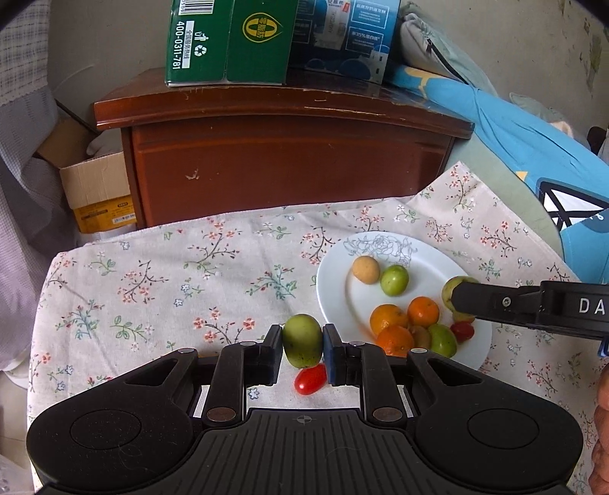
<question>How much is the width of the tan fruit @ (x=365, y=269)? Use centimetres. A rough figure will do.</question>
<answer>3</answer>
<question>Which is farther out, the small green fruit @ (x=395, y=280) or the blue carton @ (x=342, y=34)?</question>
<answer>blue carton</answer>
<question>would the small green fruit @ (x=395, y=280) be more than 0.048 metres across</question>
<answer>No.</answer>
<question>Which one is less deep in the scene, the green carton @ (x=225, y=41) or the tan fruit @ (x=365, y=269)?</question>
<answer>green carton</answer>
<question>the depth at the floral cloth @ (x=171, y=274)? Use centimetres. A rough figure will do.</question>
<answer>27</answer>
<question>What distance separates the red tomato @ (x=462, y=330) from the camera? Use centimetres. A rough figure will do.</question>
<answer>25</answer>
